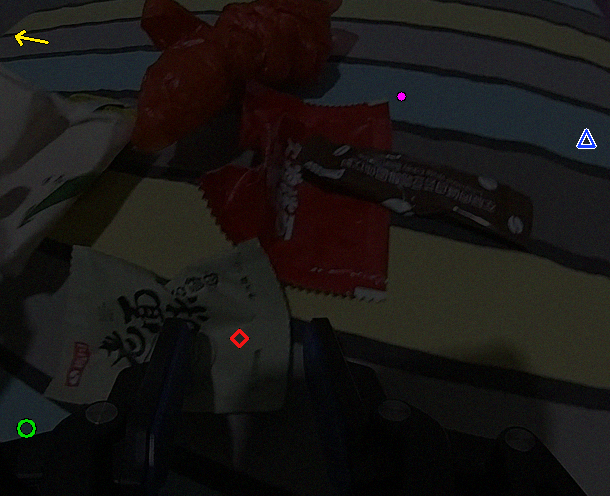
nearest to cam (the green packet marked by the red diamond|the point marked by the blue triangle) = The green packet marked by the red diamond
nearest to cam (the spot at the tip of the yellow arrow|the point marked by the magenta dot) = The point marked by the magenta dot
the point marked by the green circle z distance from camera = 11.3cm
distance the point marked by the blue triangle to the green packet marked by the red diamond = 18.2cm
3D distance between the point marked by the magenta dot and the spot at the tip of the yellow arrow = 39.1cm
